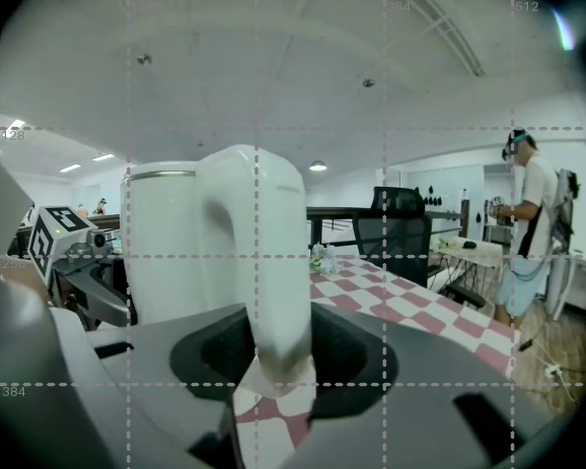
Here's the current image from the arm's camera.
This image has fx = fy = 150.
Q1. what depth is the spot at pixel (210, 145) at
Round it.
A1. The estimated depth of the spot at pixel (210, 145) from the camera is 4.0 m.

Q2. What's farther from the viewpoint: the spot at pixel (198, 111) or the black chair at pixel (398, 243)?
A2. In this photo, of the spot at pixel (198, 111) and the black chair at pixel (398, 243), the more distant one is the spot at pixel (198, 111).

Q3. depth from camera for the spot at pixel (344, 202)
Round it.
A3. From where the picture was taken, the spot at pixel (344, 202) is about 5.2 m away.

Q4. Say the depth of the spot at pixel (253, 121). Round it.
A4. The range from the camera to the spot at pixel (253, 121) is 3.3 m.

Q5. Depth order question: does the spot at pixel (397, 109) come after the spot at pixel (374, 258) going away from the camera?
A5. Yes.

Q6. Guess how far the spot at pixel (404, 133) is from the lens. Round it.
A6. The spot at pixel (404, 133) is at a depth of 2.5 m.

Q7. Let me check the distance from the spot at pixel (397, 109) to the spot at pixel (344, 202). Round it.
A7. Taking depth into account, the spot at pixel (397, 109) and the spot at pixel (344, 202) are 3.3 m apart.

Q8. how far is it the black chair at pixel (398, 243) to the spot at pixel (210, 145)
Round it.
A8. In the real scene, the black chair at pixel (398, 243) and the spot at pixel (210, 145) are separated by 5.4 m, point to point.

